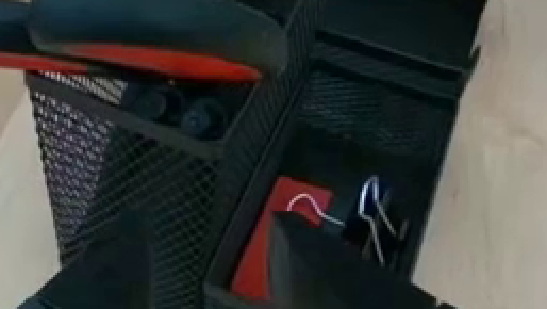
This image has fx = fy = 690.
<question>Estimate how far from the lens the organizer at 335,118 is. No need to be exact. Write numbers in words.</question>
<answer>Twenty-eight centimetres.</answer>
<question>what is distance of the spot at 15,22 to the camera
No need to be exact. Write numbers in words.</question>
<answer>Eleven centimetres.</answer>
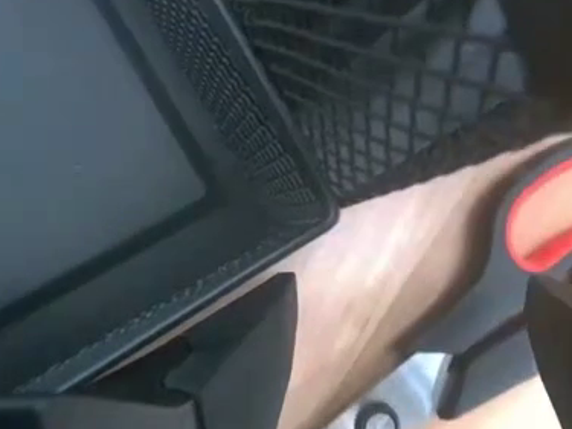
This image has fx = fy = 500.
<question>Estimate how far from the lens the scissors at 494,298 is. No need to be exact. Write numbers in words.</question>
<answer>Twelve centimetres.</answer>
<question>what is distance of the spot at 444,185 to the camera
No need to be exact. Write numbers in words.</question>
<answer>Twelve centimetres.</answer>
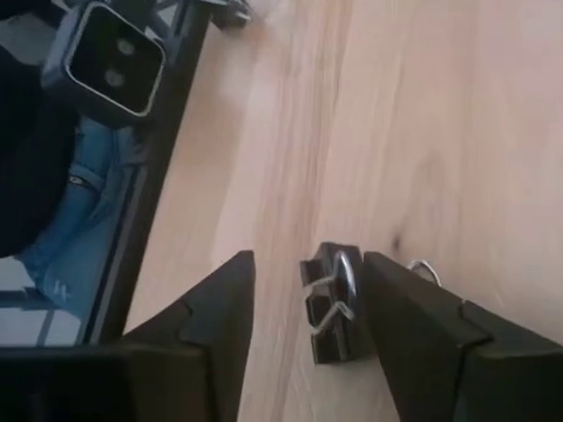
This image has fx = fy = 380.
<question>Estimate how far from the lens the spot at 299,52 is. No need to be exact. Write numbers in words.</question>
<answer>Seventeen centimetres.</answer>
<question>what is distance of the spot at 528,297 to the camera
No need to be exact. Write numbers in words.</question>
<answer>Nine centimetres.</answer>
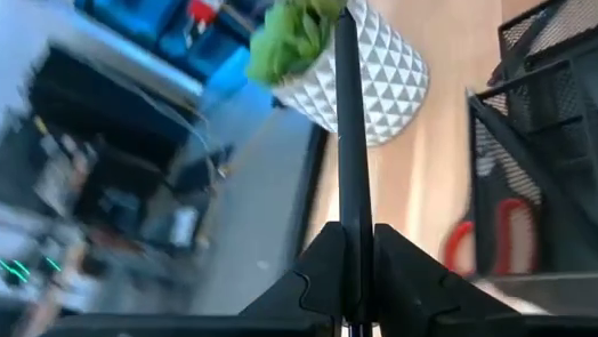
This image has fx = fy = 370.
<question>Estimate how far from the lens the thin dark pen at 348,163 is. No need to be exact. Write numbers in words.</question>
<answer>Twelve centimetres.</answer>
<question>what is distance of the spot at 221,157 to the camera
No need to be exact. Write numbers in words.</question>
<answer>Three hundred sixty-one centimetres.</answer>
